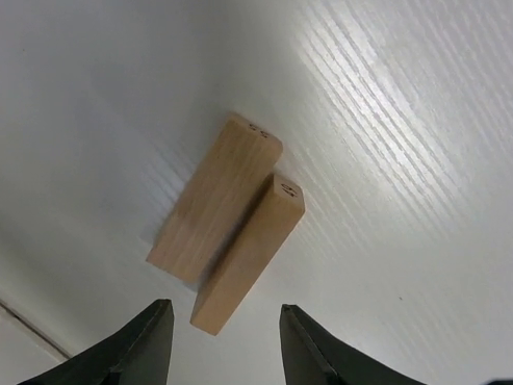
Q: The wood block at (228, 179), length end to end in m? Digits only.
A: 0.074
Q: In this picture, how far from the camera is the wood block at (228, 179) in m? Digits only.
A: 0.162
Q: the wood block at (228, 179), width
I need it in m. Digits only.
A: 0.025
